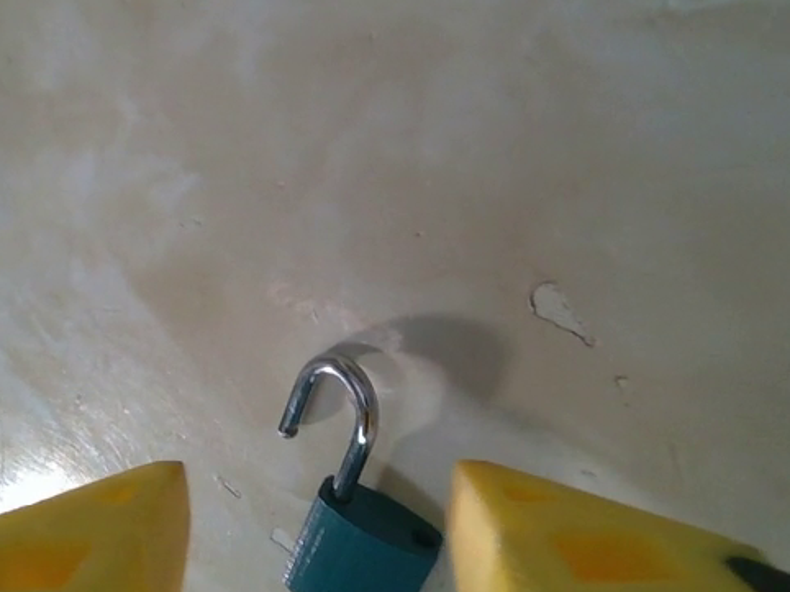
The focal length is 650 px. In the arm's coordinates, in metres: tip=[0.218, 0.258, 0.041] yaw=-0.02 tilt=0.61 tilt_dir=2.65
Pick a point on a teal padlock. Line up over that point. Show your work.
Teal padlock: at (364, 555)
Spot straight below the gripper: (406, 413)
Gap right in the picture: about -0.004 m
Gap up in the picture: about -0.024 m
Picture right, in the arm's axes = (cos(yaw), sin(yaw)) = (cos(-0.02), sin(-0.02)) = (1.000, -0.020)
Picture up, in the arm's axes = (-sin(yaw), cos(yaw)) = (0.020, 1.000)
Move = gap right * picture right + gap up * picture up = -0.004 * (1.000, -0.020) + (-0.024) * (0.020, 1.000) = (-0.004, -0.024) m
Target = tip + move = (0.218, 0.258) + (-0.004, -0.024) = (0.214, 0.234) m
Distance to move = sqrt((-0.004)^2 + (-0.024)^2) = 0.024 m
Lined up before moving (within 0.02 m)? 0.024 >= 0.02, so no
